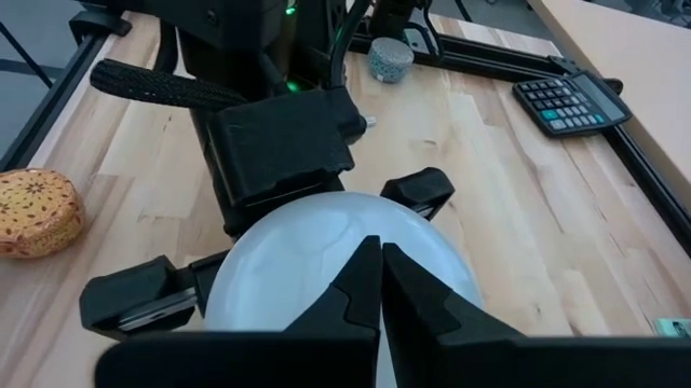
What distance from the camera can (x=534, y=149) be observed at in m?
0.342

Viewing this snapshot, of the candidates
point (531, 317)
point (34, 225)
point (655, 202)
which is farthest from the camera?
point (655, 202)

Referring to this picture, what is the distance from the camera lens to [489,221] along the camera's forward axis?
0.288 m

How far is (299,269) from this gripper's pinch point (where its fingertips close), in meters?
0.029

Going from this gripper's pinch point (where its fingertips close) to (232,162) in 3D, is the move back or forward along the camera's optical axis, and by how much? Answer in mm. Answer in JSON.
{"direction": "forward", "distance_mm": 26}

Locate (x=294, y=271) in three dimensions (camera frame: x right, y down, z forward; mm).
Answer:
(-18, 26, 116)

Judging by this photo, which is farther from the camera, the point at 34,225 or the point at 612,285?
the point at 612,285

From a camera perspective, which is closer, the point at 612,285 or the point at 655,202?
the point at 612,285

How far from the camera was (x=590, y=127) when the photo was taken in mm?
349

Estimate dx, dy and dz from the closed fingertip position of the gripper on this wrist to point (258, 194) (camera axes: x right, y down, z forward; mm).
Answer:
(-45, -18, 25)

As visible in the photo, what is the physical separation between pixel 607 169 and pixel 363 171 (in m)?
0.260

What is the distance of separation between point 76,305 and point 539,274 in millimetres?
313

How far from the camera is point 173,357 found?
0.114ft

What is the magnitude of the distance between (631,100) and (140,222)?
49.9cm

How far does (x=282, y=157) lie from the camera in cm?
13.7

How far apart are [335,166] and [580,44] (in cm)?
43.9

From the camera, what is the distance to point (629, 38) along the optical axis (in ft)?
1.533

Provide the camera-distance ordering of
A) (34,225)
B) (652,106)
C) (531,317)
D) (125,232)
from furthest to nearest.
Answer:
(652,106) → (531,317) → (125,232) → (34,225)

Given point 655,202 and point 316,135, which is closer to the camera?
point 316,135

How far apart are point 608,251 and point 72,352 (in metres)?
0.392

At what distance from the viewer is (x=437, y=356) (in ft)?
0.187

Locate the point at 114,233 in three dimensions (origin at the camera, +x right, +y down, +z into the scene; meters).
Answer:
(-0.147, 0.025, 0.218)

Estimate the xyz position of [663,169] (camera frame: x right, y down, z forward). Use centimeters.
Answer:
(32.6, -2.5, 36.0)

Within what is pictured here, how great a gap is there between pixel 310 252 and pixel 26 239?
16.8 centimetres

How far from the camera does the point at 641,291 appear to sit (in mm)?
289

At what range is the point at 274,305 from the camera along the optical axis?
0.110 meters

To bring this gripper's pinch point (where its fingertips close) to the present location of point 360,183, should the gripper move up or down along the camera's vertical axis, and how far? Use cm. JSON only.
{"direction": "up", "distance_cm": 2.7}
